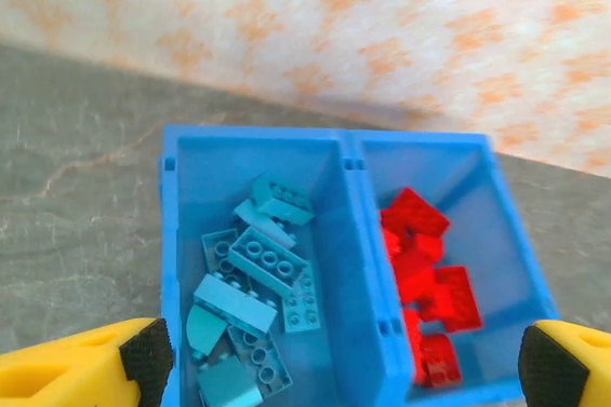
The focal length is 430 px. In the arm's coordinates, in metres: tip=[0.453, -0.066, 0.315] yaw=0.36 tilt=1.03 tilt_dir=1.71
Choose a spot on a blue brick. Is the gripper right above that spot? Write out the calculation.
Blue brick: at (257, 353)
Where the gripper would land: (232, 403)
Error right in the picture ≈ 0.021 m
Error up in the picture ≈ 0.040 m
Picture right, in the arm's axes = (cos(yaw), sin(yaw)) = (cos(0.36), sin(0.36)) = (0.936, 0.352)
Picture up, in the arm's axes = (-sin(yaw), cos(yaw)) = (-0.352, 0.936)
Move = error right × picture right + error up × picture up = 0.021 × (0.936, 0.352) + 0.040 × (-0.352, 0.936) = (0.006, 0.045) m
Target = tip + move = (0.453, -0.066) + (0.006, 0.045) = (0.459, -0.021) m
Length of the move = √(0.006² + 0.045²) = 0.045 m
Lined up (within 0.02 m)? 0.045 ≥ 0.02, so no
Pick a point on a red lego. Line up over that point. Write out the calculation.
Red lego: at (409, 213)
Where the gripper would land: (232, 403)
Error right in the picture ≈ 0.170 m
Error up in the picture ≈ 0.191 m
Picture right, in the arm's axes = (cos(yaw), sin(yaw)) = (cos(0.36), sin(0.36)) = (0.936, 0.352)
Picture up, in the arm's axes = (-sin(yaw), cos(yaw)) = (-0.352, 0.936)
Move = error right × picture right + error up × picture up = 0.170 × (0.936, 0.352) + 0.191 × (-0.352, 0.936) = (0.092, 0.239) m
Target = tip + move = (0.453, -0.066) + (0.092, 0.239) = (0.545, 0.173) m
Length of the move = √(0.092² + 0.239²) = 0.256 m
Lined up before moving (within 0.02 m)? 0.256 ≥ 0.02, so no
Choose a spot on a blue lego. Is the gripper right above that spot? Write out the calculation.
Blue lego: at (255, 254)
Where the gripper would land: (232, 403)
Error right in the picture ≈ 0.008 m
Error up in the picture ≈ 0.116 m
Picture right, in the arm's axes = (cos(yaw), sin(yaw)) = (cos(0.36), sin(0.36)) = (0.936, 0.352)
Picture up, in the arm's axes = (-sin(yaw), cos(yaw)) = (-0.352, 0.936)
Move = error right × picture right + error up × picture up = 0.008 × (0.936, 0.352) + 0.116 × (-0.352, 0.936) = (-0.033, 0.111) m
Target = tip + move = (0.453, -0.066) + (-0.033, 0.111) = (0.420, 0.045) m
Length of the move = √((-0.033)² + 0.111²) = 0.116 m
Lined up (within 0.02 m)? 0.116 ≥ 0.02, so no
